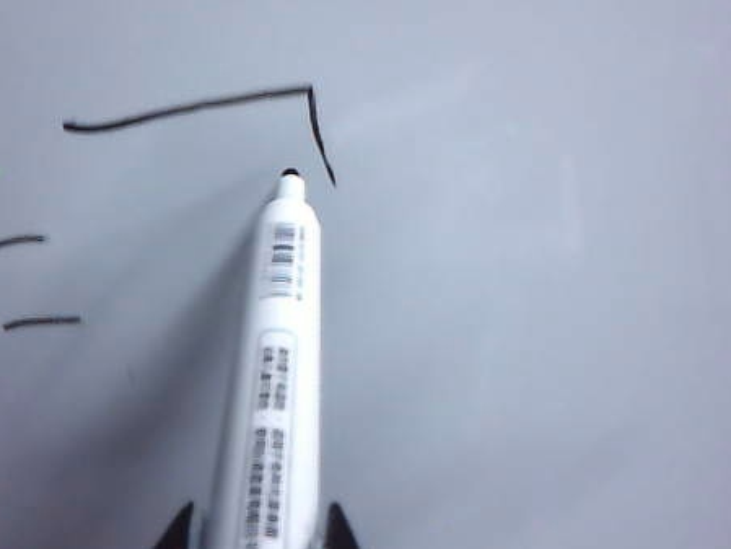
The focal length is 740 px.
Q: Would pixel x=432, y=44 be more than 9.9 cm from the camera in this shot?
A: yep
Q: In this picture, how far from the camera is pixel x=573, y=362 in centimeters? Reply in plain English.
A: I'd estimate 19.5 cm.
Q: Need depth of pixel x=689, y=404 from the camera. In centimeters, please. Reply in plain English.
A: The depth is 19.3 cm.
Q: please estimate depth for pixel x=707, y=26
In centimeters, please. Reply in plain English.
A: Estimated at 15.3 cm.
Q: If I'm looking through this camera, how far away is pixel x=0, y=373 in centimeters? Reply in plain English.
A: 25.0 cm.
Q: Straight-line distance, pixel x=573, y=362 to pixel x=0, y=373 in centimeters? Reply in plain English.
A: roughly 18.6 cm
